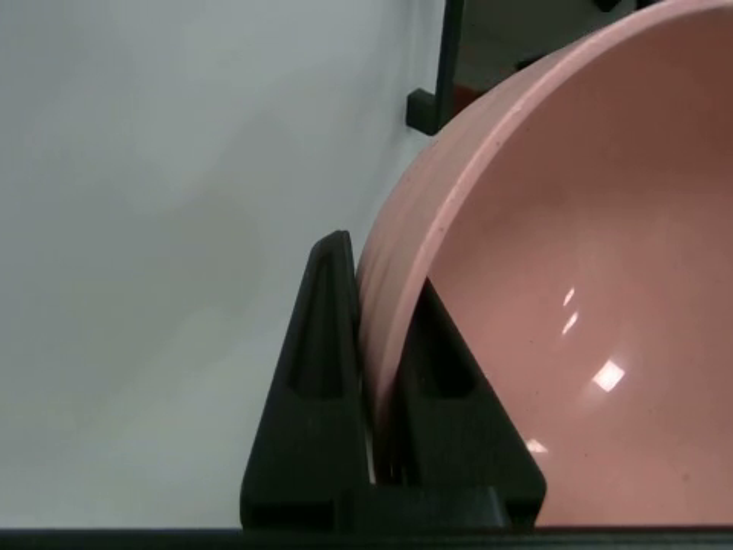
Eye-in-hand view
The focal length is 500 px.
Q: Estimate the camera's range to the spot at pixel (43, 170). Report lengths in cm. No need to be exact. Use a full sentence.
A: In camera coordinates, the spot at pixel (43, 170) has a depth of 15 centimetres.
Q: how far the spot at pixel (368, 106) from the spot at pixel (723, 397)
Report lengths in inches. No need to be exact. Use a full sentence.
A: As the crow flies, the spot at pixel (368, 106) to the spot at pixel (723, 397) is 8 inches.
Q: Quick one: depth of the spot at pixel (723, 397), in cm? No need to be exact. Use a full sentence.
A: The distance from the camera to the spot at pixel (723, 397) is 16 centimetres.
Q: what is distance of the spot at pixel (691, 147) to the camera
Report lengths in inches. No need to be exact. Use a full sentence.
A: The spot at pixel (691, 147) appears at a camera distance of 6 inches.
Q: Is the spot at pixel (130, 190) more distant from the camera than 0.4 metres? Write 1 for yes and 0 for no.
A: 0
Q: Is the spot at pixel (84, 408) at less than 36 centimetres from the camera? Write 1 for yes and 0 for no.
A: 1
